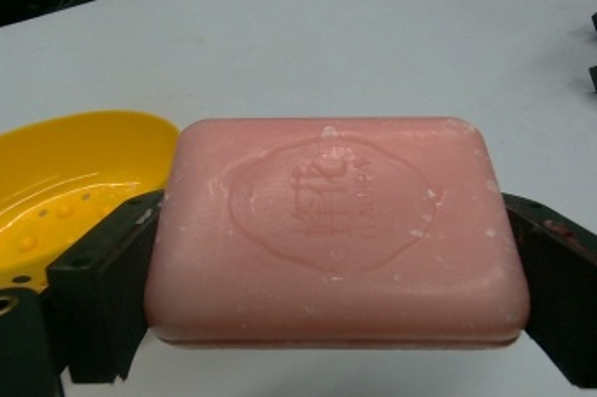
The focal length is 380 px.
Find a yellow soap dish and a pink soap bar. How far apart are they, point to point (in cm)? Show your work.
Yellow soap dish: pixel (18, 193), depth ≈ 18.9 cm
Pink soap bar: pixel (334, 245), depth ≈ 7.4 cm
Offset in the image plane ≈ 14.6 cm
Depth offset = 18.9 − 7.4 = 11.5 cm
Total distance = √(offset in the image plane² + depth offset²) = √(14.6² + 11.5²) = 18.6 cm
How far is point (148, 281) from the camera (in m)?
0.074
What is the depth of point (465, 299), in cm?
6.8
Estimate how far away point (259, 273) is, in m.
0.072
